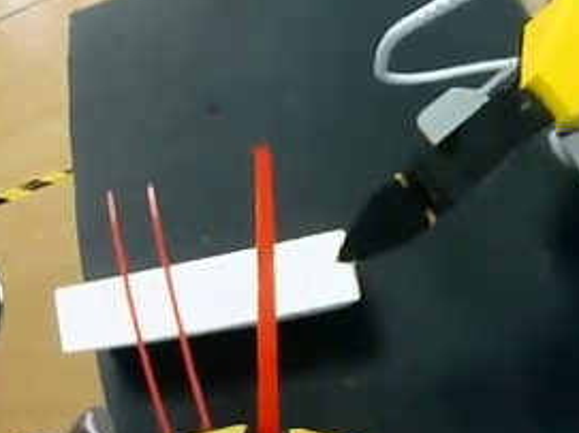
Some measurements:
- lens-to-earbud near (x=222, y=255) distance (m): no earbud in view
